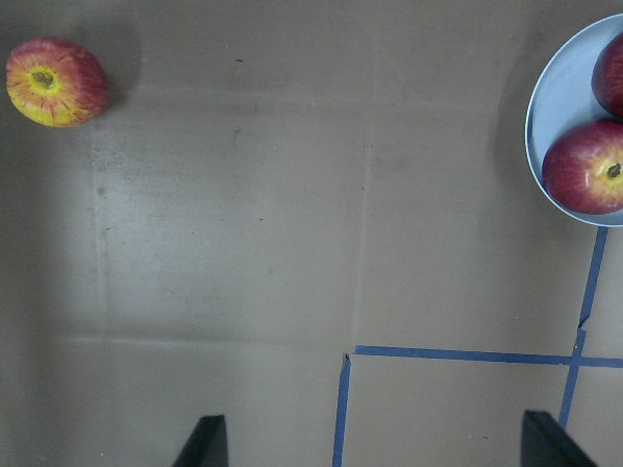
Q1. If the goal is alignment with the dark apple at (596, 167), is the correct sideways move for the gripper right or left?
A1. right

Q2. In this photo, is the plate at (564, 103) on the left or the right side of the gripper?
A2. right

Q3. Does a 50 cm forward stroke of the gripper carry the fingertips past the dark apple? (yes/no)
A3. Yes

